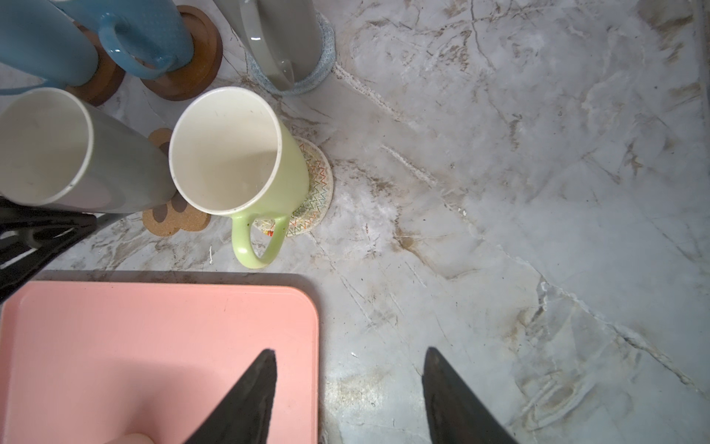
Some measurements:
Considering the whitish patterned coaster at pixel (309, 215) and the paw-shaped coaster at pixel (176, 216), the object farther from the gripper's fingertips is the paw-shaped coaster.
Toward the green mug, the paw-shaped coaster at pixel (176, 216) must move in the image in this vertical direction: up.
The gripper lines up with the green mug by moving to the left.
